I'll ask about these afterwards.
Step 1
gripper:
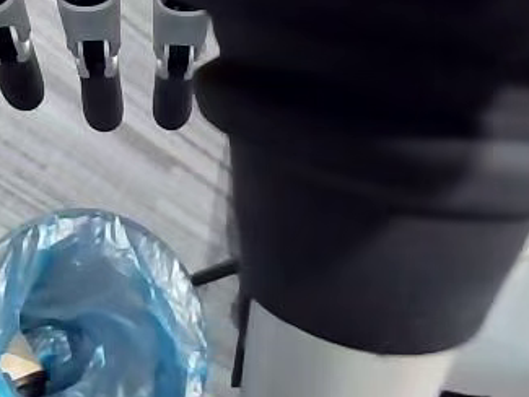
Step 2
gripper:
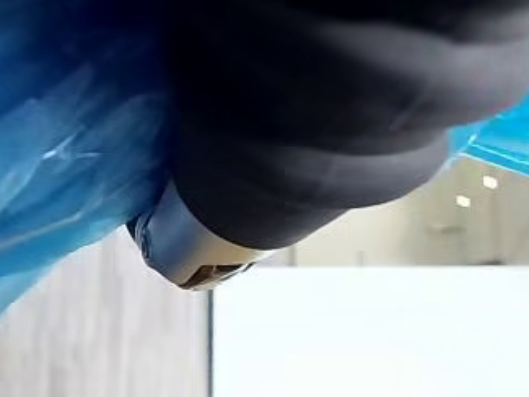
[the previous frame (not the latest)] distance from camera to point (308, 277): 2.4 in
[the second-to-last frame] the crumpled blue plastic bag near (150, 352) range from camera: 18.0 in
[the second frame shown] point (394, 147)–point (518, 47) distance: 0.9 in
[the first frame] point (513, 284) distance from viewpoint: 17.6 in
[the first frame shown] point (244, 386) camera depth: 3.0 in
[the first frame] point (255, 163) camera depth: 2.4 in
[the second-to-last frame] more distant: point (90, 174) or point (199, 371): point (90, 174)
